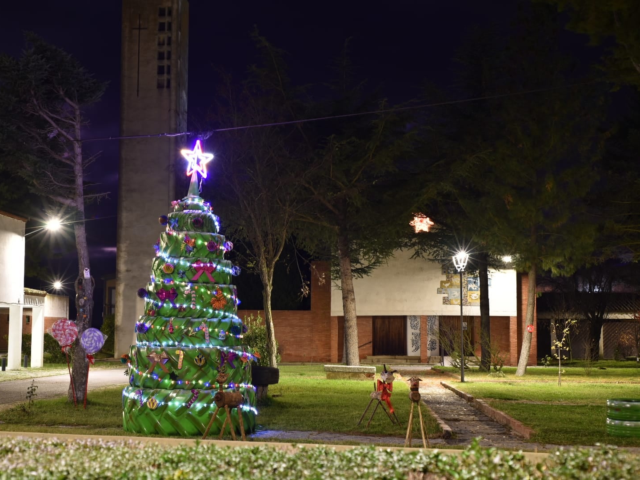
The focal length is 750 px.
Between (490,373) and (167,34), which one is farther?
(167,34)

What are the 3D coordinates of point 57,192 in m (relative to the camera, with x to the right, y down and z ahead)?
(-9.52, -1.72, 27.19)

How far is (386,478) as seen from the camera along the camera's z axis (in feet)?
19.4

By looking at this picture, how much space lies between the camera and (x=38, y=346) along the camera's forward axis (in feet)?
107

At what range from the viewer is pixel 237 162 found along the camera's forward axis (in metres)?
23.7

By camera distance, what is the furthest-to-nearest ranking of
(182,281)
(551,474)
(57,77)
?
1. (57,77)
2. (182,281)
3. (551,474)

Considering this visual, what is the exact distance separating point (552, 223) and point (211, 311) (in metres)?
19.5

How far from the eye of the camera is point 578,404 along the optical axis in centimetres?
1673

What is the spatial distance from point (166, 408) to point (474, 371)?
72.8 ft

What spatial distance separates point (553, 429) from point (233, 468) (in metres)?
7.87

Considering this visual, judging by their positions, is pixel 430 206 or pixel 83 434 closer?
pixel 83 434

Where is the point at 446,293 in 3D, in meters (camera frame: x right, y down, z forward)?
(6.50, 2.72, 38.51)

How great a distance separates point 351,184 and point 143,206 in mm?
14026

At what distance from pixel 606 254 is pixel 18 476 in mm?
28332

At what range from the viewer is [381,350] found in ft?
134

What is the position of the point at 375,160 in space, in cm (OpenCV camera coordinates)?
(209, -297, 2812)

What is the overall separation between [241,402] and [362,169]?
19267 mm

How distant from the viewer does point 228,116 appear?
23.9m

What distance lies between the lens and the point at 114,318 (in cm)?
3927

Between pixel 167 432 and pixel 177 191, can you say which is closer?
pixel 167 432

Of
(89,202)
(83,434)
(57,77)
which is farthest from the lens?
(89,202)

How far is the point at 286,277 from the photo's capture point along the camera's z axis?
42863 mm

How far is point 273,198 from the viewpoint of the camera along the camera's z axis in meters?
23.8
